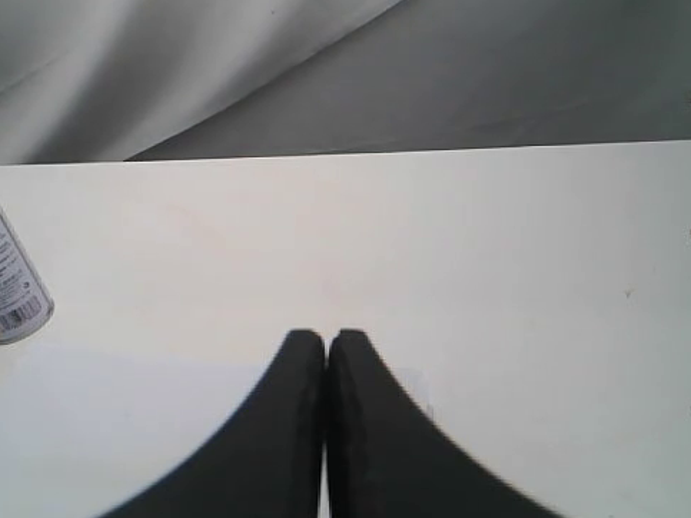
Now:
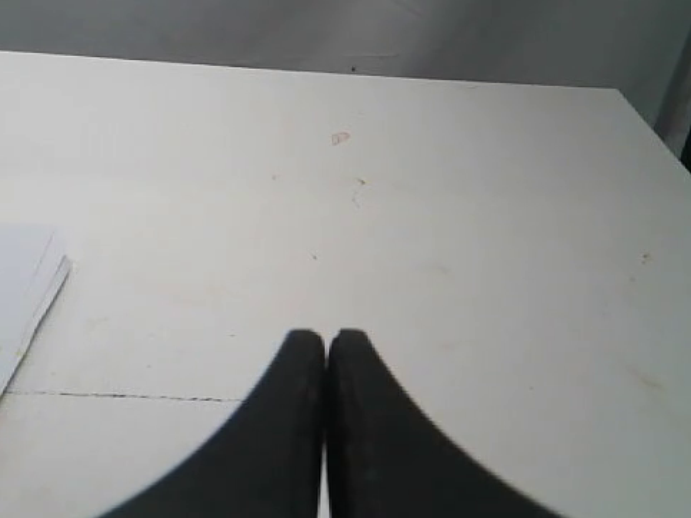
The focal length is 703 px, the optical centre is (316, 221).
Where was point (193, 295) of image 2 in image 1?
[559, 455]
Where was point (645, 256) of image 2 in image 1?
out of view
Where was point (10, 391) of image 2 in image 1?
out of view
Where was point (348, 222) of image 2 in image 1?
out of view
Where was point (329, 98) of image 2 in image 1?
[680, 176]
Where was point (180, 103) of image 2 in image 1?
[511, 201]
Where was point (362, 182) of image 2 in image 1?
out of view
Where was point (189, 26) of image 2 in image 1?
[501, 82]
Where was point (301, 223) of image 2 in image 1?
[669, 359]
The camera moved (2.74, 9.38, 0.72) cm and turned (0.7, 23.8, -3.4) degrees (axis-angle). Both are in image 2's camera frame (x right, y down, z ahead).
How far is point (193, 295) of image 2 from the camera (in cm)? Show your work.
In image 1: (559, 455)
Lens distortion: small
Without the rotation = (559, 455) rotated by (-0.7, -23.8, 3.4) degrees = (245, 458)
Disparity in y = 458 − 295 = 163 px
Pixels from centre = 458 − 221 = 237 px
Depth = (focal length × move down − pixels from centre × move ahead) ÷ disparity = (703 × 9.38 − 237 × 0.72) ÷ 163 = (6594.14 − 170.64) ÷ 163 = 6423.5 ÷ 163 = 39.4 cm
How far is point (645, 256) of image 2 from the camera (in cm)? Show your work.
In image 1: out of view, so can't triangulate
Depth by eye ≈ 46.9 cm
